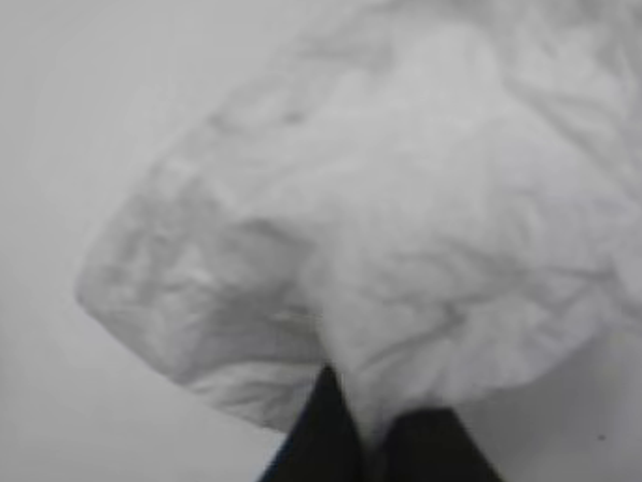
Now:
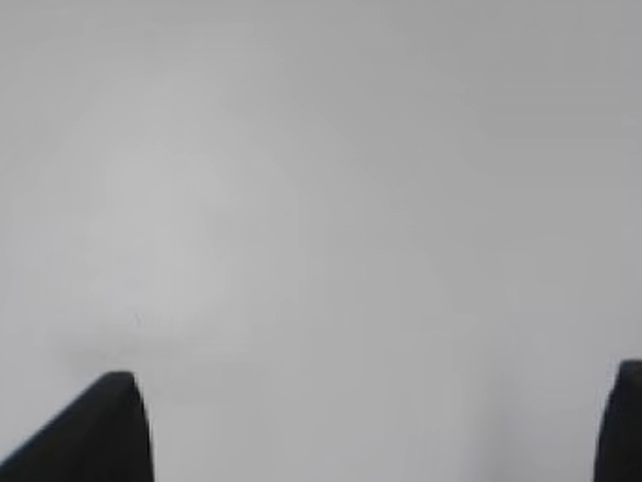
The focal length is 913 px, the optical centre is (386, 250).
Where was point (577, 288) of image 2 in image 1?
out of view
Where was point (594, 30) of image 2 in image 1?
out of view
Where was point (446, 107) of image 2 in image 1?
out of view
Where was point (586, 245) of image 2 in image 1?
out of view
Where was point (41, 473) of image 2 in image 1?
on the gripper
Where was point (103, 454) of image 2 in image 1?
on the gripper
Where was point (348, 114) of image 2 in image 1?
out of view
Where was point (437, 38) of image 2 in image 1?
out of view
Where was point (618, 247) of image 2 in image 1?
out of view
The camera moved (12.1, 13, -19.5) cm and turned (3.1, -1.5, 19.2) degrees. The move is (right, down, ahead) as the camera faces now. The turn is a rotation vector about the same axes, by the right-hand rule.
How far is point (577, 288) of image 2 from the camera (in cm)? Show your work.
In image 1: out of view, so can't triangulate
Depth ≈ 31.8 cm
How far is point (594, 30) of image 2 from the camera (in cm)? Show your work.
In image 1: out of view, so can't triangulate
Depth ≈ 32.9 cm
